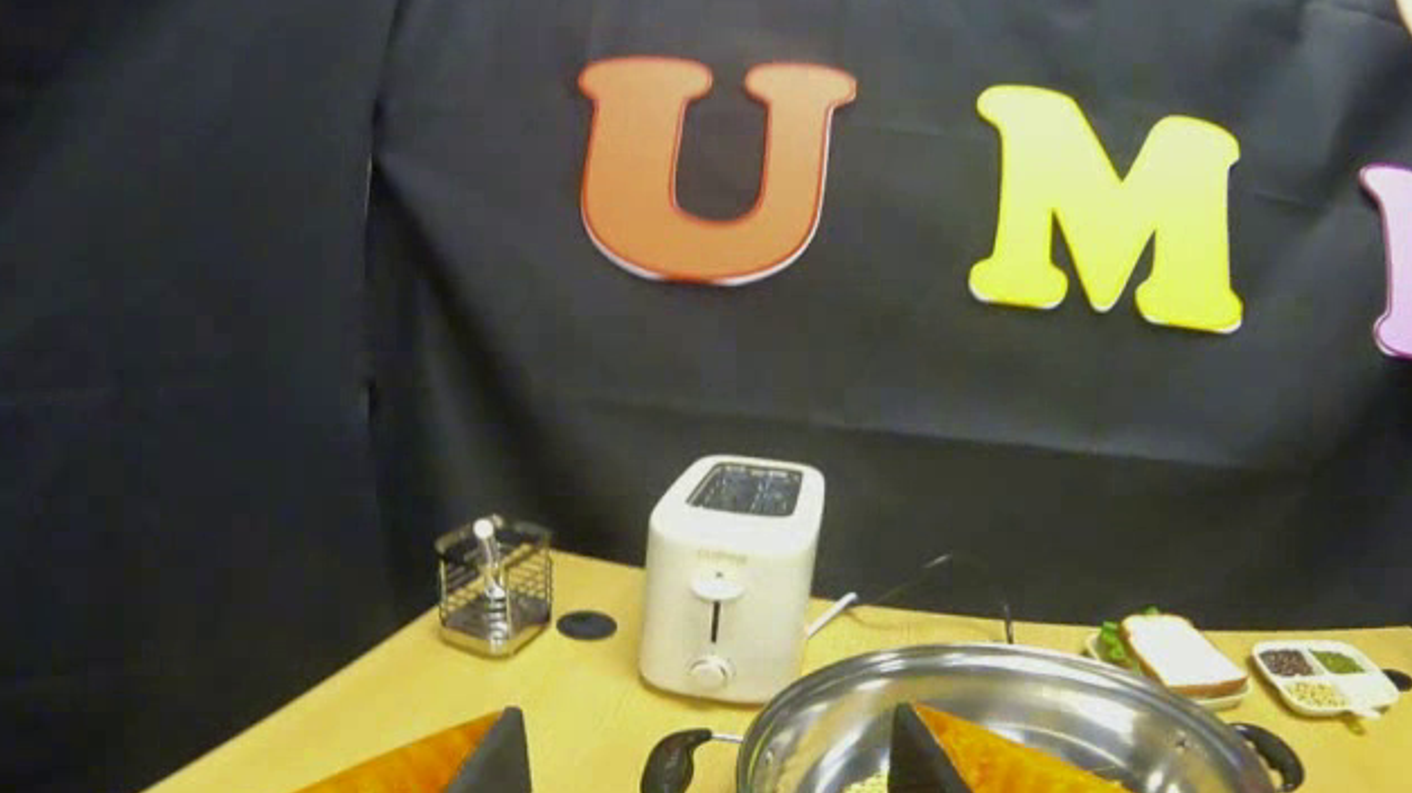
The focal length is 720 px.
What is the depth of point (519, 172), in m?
0.758
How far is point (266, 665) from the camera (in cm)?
64.7
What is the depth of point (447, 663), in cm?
49.8
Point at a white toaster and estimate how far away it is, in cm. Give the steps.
Pixel: (730, 526)
Edges: (647, 566), (808, 588)
Size in pixels = sqrt((808 - 647)^2 + (588 - 566)^2) = 162 px
Real size: about 11.3 cm
Depth = focal length * real size / size in pixels = 720 * 11.3 / 162 = 50.2 cm
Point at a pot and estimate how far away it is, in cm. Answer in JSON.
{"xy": [1041, 695], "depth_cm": 38.0}
